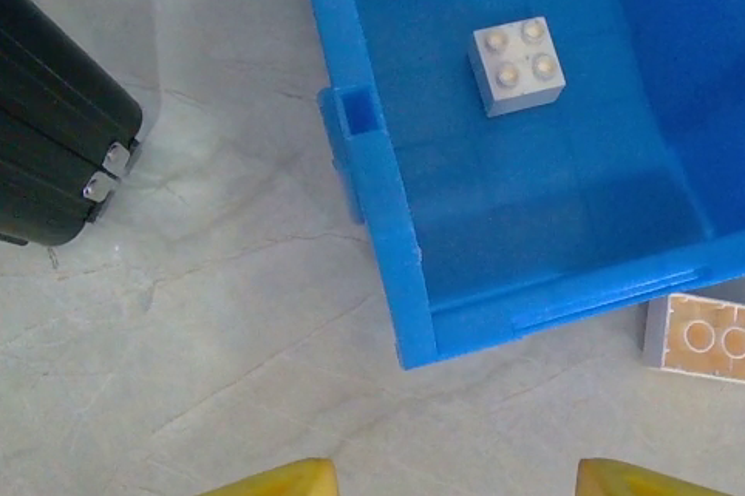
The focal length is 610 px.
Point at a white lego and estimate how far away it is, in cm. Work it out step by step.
Position in the image: (513, 56)
Opposite edges: (506, 23), (527, 107)
Size in the image = √((527 − 506)² + (107 − 23)²) = 87 px
Real size ≈ 3.6 cm
Distance = focal length × real size ÷ size in the image = 610 × 3.6 ÷ 87 = 25.2 cm
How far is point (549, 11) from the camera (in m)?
0.278
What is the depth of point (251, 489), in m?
0.079
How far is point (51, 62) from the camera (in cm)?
17.2
